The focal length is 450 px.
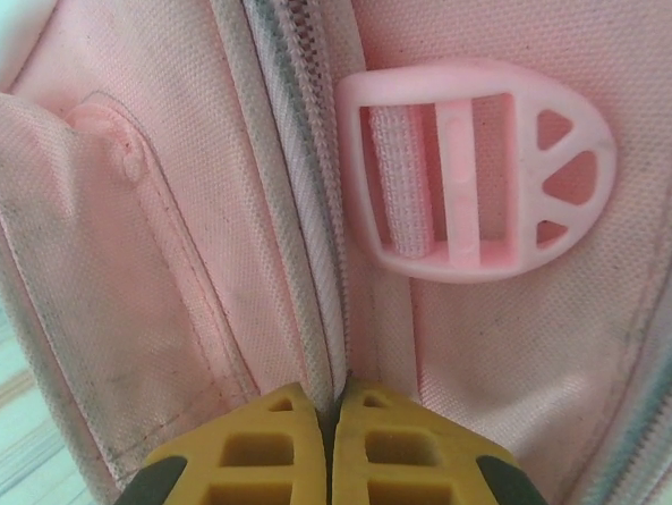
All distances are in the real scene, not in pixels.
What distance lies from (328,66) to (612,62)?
0.042 metres

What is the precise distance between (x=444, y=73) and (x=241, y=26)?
33 millimetres

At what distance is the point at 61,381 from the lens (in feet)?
0.324

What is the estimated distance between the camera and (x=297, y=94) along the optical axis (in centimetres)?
7.1

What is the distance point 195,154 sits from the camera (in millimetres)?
90

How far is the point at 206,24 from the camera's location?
7.5 cm

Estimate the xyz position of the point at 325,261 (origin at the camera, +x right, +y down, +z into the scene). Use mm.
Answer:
(-2, 2, 80)

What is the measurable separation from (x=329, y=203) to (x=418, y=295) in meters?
0.032

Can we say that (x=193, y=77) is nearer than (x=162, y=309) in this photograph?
Yes

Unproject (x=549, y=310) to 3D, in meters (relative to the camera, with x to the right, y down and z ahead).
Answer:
(0.039, 0.011, 0.083)

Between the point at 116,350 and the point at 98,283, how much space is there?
0.65 inches

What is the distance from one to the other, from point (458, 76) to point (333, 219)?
31 millimetres

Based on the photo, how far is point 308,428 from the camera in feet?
0.234

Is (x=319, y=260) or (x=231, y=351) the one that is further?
(x=231, y=351)

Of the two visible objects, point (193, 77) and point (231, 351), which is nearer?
point (193, 77)

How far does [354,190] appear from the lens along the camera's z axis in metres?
0.081

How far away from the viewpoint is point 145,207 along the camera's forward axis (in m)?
0.108

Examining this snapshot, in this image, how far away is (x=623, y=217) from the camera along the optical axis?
0.071 m

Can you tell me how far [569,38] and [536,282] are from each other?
4.1 cm

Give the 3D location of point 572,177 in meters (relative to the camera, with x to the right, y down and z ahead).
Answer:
(0.038, -0.012, 0.071)

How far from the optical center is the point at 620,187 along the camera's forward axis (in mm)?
69
